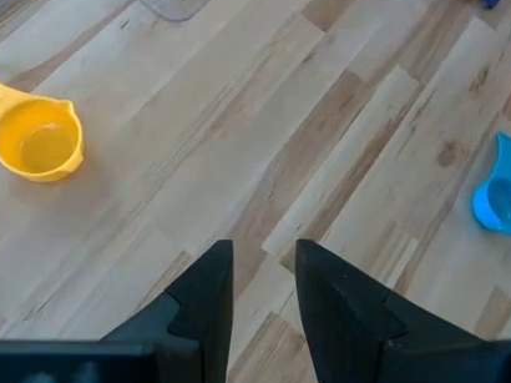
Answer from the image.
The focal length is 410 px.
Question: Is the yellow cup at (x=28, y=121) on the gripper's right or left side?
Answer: Left

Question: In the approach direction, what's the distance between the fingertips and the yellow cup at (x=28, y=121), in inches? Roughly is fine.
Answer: 10 inches

